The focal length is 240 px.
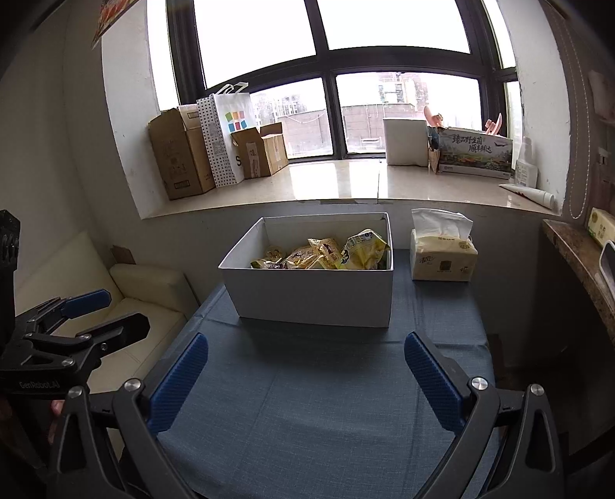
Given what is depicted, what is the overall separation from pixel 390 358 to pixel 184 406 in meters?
0.334

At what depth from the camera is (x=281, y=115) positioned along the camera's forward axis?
1029 mm

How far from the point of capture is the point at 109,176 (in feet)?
2.467

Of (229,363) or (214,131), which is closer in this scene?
(229,363)

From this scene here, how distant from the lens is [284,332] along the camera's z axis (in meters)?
0.399

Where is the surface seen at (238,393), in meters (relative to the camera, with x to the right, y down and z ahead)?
(-0.105, 0.216, 0.302)

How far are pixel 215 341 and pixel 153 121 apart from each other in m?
0.951

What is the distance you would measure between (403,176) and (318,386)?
637 mm

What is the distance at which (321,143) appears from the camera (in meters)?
1.059

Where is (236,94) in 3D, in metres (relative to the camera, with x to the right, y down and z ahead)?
(-0.310, -0.696, 0.863)

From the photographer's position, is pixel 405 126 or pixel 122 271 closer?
pixel 405 126

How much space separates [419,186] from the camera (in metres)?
0.591

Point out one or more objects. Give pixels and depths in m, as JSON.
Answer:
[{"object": "white box", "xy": [312, 296], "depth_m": 0.371}, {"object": "blue cloth", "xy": [308, 404], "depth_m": 0.277}, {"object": "tissue box", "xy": [444, 257], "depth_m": 0.411}]

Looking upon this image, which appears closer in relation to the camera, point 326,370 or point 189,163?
point 326,370

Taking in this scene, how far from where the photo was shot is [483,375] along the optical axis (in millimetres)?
245

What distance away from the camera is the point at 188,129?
0.767m

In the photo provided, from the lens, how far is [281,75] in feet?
2.877

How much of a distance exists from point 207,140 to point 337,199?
640mm
